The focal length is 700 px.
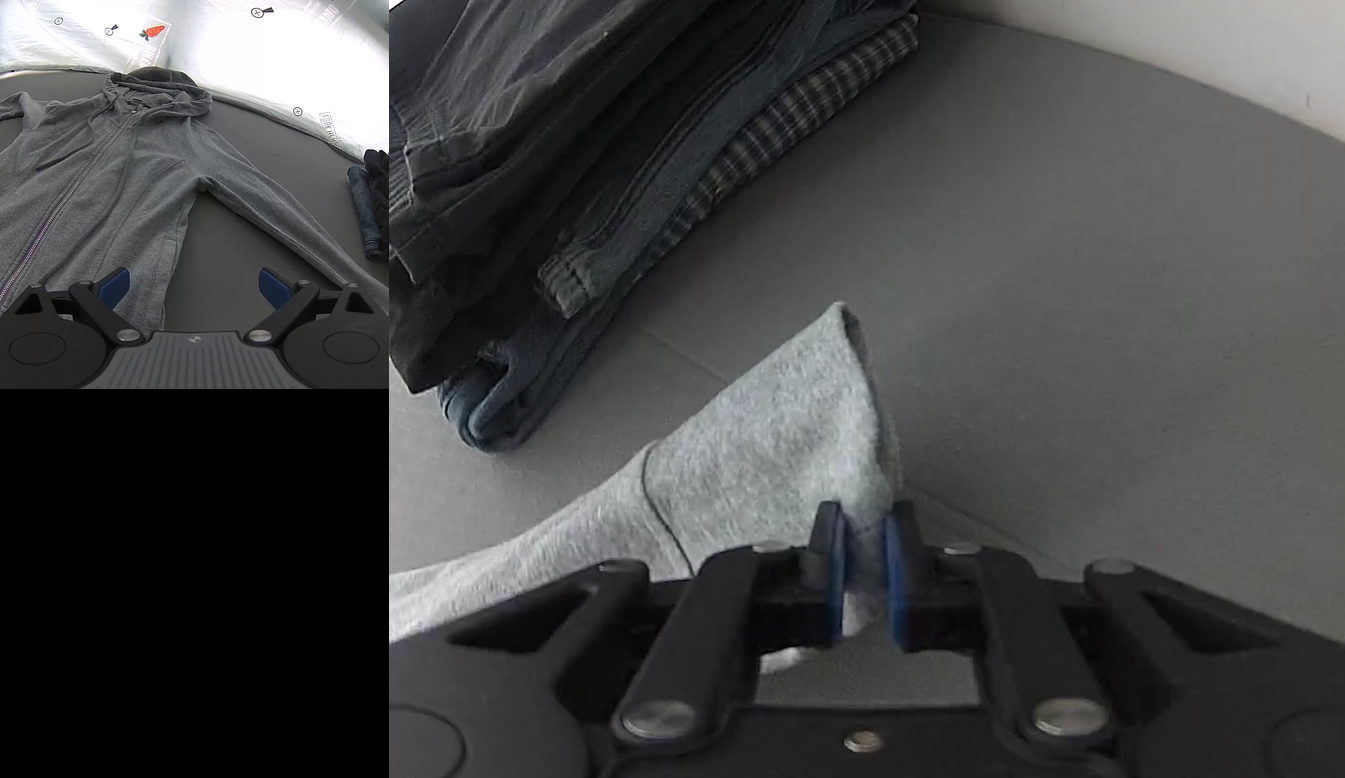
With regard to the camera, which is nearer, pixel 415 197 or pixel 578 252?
pixel 415 197

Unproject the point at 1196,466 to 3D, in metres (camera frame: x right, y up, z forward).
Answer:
(0.100, -0.025, 0.195)

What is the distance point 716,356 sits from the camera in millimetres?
282

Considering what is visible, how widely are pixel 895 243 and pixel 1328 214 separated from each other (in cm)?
17.4

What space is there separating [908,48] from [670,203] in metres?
0.149

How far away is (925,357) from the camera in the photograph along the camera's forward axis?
0.815 feet

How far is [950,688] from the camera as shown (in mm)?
190

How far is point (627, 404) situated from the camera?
0.939ft

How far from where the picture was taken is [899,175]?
29.8 centimetres

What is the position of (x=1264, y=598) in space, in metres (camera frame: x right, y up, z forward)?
(0.112, -0.061, 0.169)

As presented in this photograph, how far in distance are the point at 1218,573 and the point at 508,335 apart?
0.286 metres

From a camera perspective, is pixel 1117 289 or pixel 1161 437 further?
pixel 1117 289

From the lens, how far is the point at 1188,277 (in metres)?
0.226

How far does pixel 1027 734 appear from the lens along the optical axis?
55mm

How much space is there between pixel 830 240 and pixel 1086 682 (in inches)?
9.93

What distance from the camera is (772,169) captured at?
33.0 centimetres

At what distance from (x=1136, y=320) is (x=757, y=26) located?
19.4 centimetres

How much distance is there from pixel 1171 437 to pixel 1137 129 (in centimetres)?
14.0

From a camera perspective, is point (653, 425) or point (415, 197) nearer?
point (415, 197)

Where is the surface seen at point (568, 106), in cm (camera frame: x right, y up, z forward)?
(-11.0, 10.2, 22.4)

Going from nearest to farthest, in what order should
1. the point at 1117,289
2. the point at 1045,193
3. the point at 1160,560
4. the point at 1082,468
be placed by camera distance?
the point at 1160,560, the point at 1082,468, the point at 1117,289, the point at 1045,193

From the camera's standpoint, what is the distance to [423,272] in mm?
225

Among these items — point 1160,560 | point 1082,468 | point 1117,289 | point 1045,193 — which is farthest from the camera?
point 1045,193
